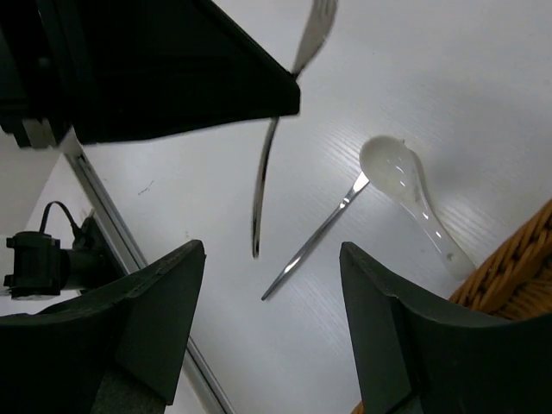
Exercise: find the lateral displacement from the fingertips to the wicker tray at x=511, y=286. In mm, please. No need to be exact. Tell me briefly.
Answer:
About 154 mm right, I think.
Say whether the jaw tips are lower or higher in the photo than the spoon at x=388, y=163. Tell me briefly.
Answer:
The jaw tips are lower in the photo.
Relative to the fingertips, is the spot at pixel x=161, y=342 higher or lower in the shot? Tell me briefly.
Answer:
The spot at pixel x=161, y=342 is lower in the shot.
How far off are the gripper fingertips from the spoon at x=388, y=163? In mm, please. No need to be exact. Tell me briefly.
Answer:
Around 188 mm, I'd say.
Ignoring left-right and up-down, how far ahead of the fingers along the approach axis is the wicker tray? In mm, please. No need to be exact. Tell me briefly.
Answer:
Roughly 19 mm.
